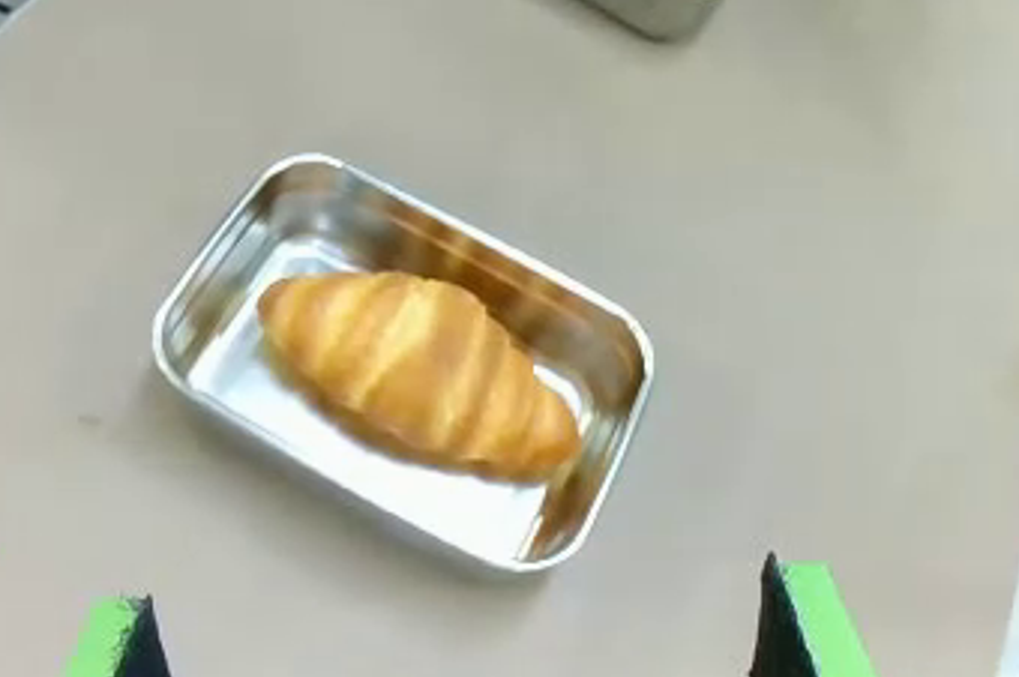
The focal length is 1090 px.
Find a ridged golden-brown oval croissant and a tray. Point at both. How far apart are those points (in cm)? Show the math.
Ridged golden-brown oval croissant: at (415, 363), depth ≈ 43.5 cm
Tray: at (313, 214), depth ≈ 48.4 cm
Gap across the image ≈ 7.9 cm
Depth gap = 48.4 − 43.5 = 4.9 cm
Straight-line distance = √(gap across the image² + depth gap²) = √(7.9² + 4.9²) = 9.3 cm
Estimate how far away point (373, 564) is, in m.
0.436
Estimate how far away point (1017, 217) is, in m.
0.624
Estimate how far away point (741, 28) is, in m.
0.644
